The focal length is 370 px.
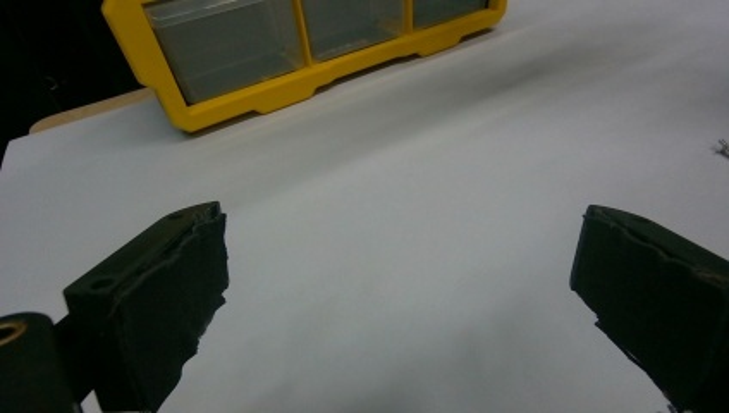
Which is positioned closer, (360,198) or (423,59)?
(360,198)

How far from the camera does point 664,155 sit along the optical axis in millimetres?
258

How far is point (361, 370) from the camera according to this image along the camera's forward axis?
0.560ft

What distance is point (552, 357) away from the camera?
16.7 cm

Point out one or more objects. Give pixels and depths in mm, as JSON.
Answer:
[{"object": "organizer", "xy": [257, 81], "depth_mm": 346}]

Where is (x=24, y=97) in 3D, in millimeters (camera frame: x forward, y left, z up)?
(1151, 1055, 340)

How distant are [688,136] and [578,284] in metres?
0.264

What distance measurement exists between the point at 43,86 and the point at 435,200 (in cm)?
151.2

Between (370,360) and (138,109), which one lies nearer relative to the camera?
(370,360)

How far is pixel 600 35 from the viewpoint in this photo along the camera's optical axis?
0.415 m

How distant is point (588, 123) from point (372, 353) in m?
0.251

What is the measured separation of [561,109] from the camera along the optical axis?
314 mm

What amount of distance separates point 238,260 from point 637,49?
43.6 cm

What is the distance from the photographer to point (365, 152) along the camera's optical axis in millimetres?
295

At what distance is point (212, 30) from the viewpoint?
0.982 feet

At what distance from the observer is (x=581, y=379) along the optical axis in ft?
0.521

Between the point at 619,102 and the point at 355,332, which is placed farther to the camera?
the point at 619,102

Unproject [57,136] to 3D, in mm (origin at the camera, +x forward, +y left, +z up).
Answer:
(370, 307, 70)
